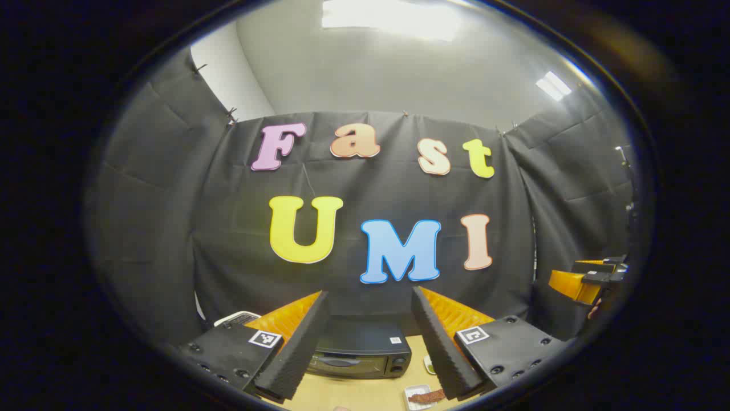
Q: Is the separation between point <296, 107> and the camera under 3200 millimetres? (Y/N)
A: Y
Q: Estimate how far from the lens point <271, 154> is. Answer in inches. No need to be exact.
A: 35
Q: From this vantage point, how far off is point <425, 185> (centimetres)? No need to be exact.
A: 88
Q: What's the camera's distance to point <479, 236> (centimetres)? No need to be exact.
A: 81
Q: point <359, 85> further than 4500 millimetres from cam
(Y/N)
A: N
